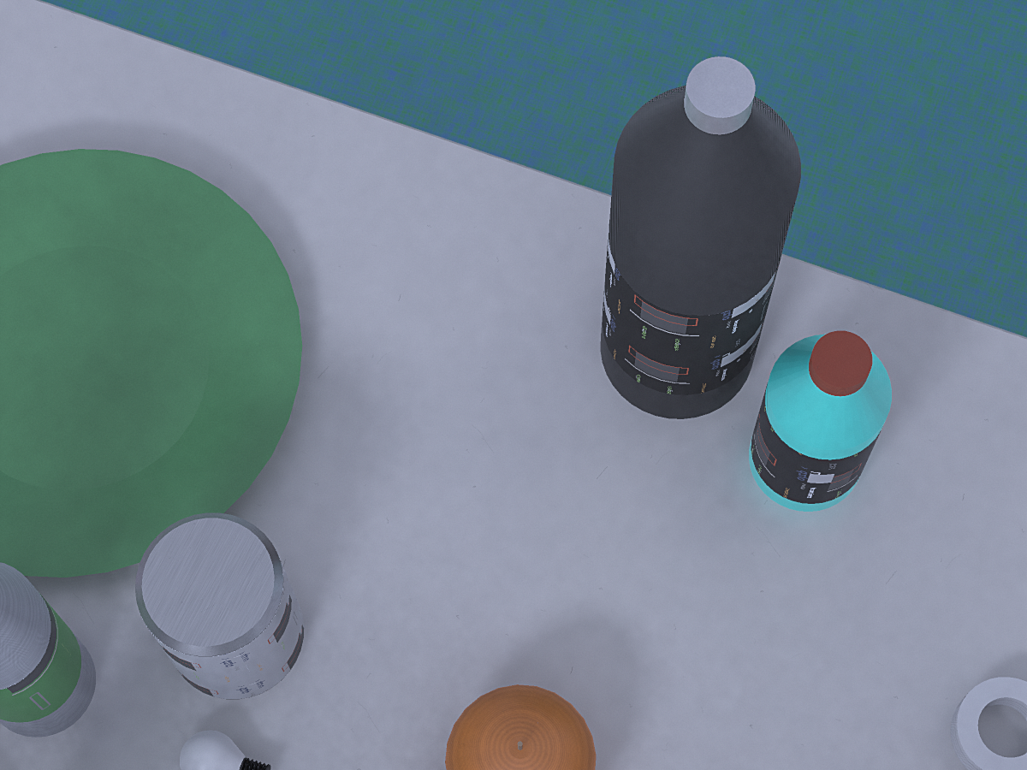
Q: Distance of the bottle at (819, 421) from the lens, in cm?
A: 108.1cm
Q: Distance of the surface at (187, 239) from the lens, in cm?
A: 124.1cm
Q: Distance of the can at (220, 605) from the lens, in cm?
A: 106.3cm
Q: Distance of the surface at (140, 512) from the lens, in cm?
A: 118.3cm
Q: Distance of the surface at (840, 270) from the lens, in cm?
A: 192.9cm
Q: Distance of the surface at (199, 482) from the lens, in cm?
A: 118.7cm
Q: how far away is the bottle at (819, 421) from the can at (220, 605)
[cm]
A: 31.3cm
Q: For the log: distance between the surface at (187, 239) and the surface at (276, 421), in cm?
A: 12.8cm
